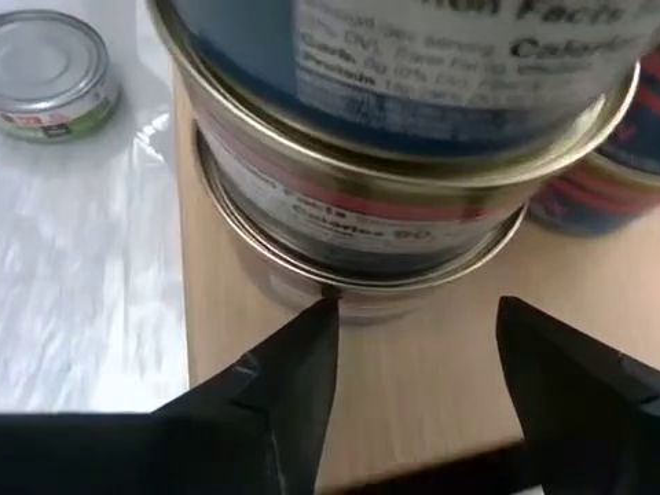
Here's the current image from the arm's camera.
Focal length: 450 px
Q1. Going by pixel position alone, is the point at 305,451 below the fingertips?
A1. yes

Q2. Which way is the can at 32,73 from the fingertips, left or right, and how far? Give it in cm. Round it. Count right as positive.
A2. -24

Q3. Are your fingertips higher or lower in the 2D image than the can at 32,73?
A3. lower

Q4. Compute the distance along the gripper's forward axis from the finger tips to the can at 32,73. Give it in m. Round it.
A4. 0.21

